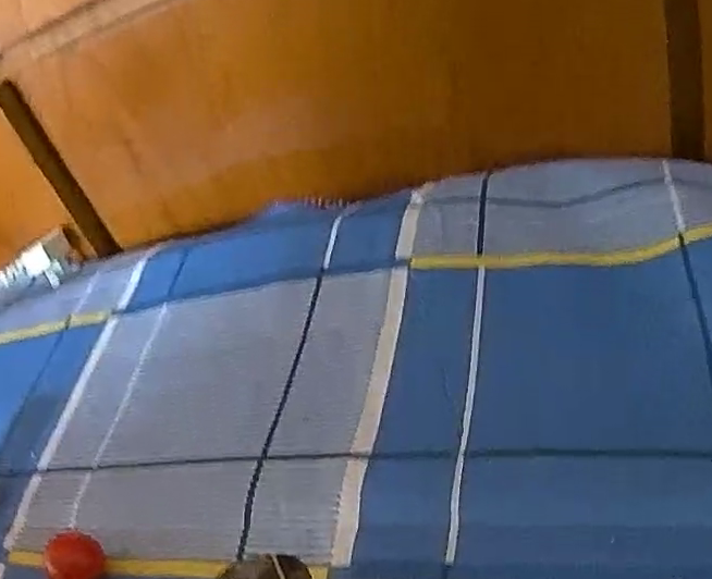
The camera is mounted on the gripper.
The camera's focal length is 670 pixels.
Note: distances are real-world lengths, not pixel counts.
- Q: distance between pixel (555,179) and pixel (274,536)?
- 9.0 inches
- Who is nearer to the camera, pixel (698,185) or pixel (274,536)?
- pixel (274,536)
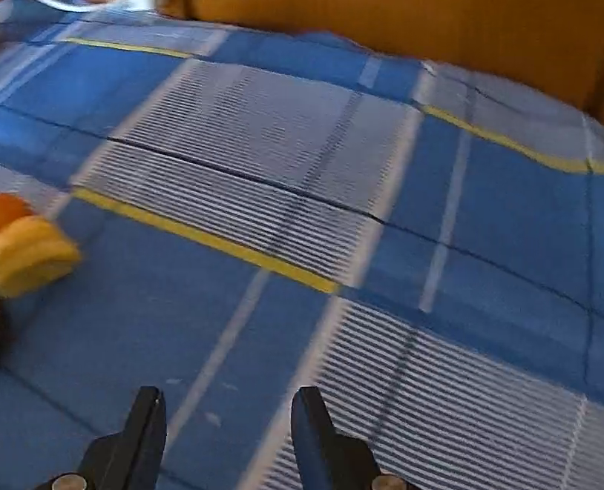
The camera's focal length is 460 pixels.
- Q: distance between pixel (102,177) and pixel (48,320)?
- 3.9 inches
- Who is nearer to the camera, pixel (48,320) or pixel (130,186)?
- pixel (48,320)
